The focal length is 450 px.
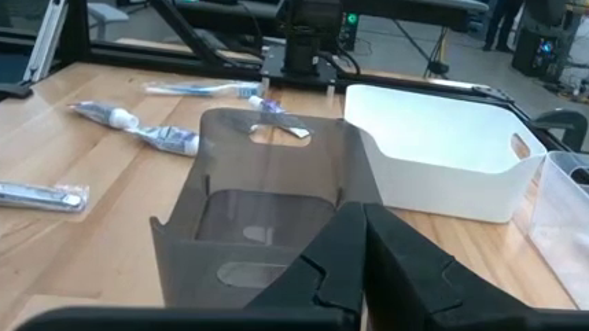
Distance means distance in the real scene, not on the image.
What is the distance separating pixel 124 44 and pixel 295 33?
0.995 ft

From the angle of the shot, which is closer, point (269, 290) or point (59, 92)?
point (269, 290)

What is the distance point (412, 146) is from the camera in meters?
0.543

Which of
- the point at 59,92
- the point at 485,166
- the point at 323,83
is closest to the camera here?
the point at 485,166

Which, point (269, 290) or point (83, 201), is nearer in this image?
point (269, 290)

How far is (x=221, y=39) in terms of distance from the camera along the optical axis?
1.024 m

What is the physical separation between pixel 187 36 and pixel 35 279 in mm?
491

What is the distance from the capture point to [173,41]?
0.824 m

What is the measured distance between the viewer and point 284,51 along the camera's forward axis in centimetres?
75.1

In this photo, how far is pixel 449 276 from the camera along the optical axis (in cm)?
6.7

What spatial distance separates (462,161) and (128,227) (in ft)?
1.254

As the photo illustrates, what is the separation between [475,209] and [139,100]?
45.0cm

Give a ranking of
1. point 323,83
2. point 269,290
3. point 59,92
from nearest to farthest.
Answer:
point 269,290 < point 59,92 < point 323,83

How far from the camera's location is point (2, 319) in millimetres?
286

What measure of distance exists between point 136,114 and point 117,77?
0.503 feet

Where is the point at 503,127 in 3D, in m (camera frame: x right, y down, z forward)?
(0.245, -0.045, 0.502)

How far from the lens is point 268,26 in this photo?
100.6 cm

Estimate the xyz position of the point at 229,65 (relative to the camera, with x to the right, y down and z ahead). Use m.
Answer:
(-0.105, -0.166, 0.736)

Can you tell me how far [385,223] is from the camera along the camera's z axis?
0.090 m

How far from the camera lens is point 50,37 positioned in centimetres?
66.4

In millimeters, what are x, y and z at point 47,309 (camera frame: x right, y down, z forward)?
(-156, 91, 297)

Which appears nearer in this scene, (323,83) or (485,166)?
(485,166)

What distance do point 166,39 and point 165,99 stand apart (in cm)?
24.7
